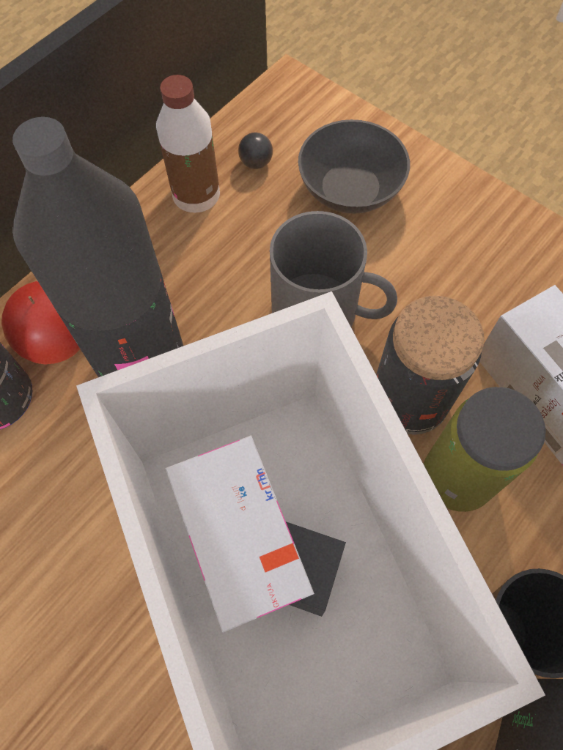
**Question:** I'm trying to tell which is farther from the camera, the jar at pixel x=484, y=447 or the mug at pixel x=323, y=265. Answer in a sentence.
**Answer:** Of the jar at pixel x=484, y=447 and the mug at pixel x=323, y=265, the one sitting further away is the mug.

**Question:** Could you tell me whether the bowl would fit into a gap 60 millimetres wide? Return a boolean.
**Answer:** false

